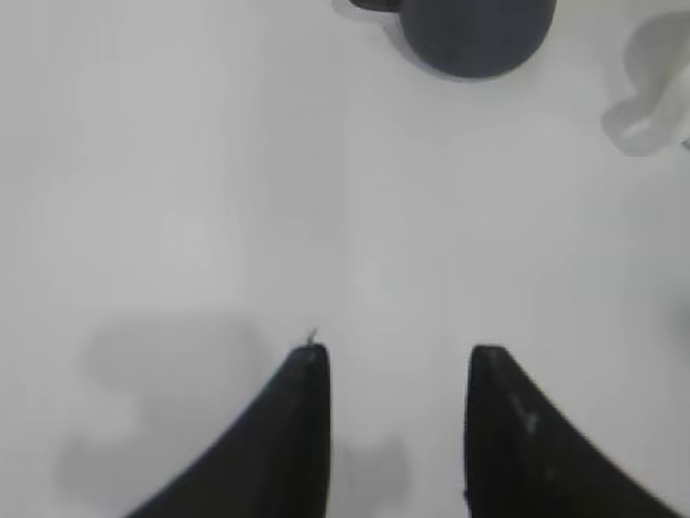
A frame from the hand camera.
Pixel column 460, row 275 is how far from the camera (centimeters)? 36.9
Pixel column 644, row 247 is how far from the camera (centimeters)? 36.7
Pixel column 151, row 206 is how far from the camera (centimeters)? 40.4
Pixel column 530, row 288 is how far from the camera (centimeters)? 36.2
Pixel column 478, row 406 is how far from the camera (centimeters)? 10.4
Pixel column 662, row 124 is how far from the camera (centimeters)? 37.4
